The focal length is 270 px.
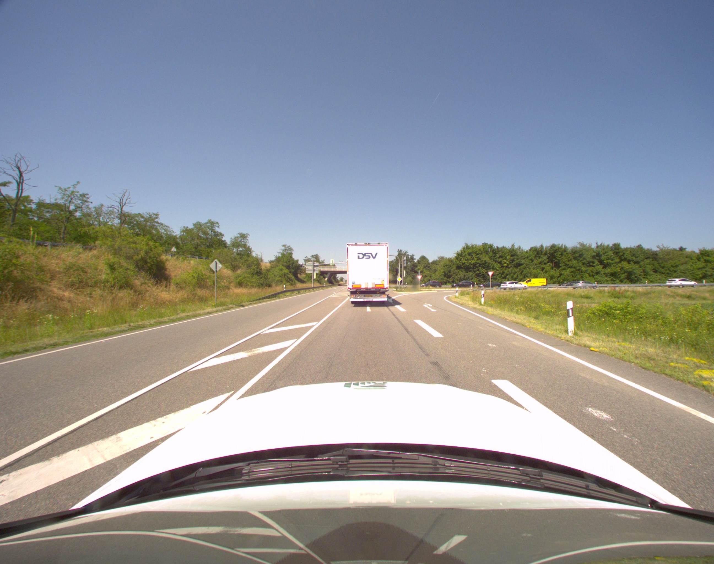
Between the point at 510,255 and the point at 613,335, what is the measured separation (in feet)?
191

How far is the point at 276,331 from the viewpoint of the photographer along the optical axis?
8088 mm

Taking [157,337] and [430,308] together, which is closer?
[157,337]

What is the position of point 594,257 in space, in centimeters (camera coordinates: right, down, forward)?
(5373, -529, 6175)

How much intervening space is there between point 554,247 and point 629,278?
1596cm

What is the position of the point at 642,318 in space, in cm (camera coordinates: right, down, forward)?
(1037, 139, 988)

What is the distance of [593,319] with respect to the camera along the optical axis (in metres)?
9.96

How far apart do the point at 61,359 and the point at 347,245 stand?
42.0 ft

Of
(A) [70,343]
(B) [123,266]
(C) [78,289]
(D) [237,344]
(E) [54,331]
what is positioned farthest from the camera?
(B) [123,266]

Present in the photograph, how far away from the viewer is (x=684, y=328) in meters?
7.90

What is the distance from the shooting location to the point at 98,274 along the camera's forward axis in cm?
1417

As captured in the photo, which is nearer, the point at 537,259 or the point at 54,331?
the point at 54,331

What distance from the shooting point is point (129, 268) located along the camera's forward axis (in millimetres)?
16744

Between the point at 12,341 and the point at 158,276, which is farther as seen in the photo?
the point at 158,276

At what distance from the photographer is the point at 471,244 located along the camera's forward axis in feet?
206

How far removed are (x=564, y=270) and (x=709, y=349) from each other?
67188mm

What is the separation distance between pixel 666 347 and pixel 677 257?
88182 mm

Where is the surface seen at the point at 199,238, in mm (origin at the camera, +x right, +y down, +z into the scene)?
(-40017, -10231, 65714)

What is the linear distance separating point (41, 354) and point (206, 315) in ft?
22.4

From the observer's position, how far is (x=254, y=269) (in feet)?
126

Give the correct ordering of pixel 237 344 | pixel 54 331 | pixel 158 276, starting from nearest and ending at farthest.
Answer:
1. pixel 237 344
2. pixel 54 331
3. pixel 158 276

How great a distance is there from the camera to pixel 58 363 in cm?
526

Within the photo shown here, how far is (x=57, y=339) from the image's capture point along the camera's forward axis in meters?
7.20
